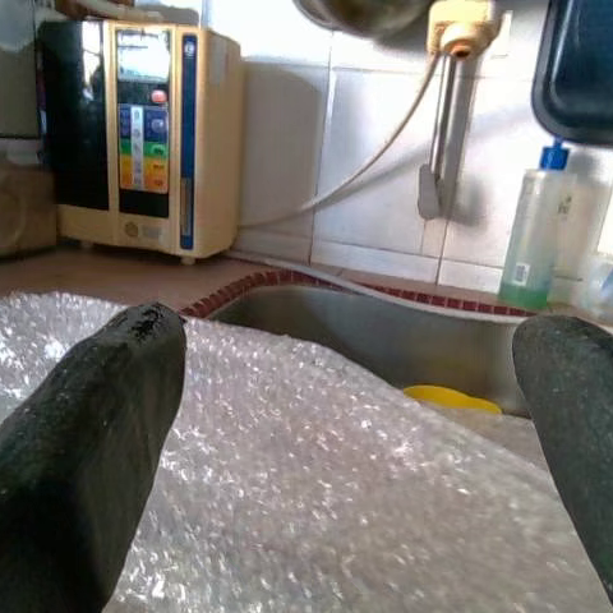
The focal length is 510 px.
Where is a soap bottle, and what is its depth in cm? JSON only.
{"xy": [531, 244], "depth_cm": 62.3}
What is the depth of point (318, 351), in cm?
33.0
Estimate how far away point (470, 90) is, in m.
0.651
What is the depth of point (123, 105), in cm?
61.6
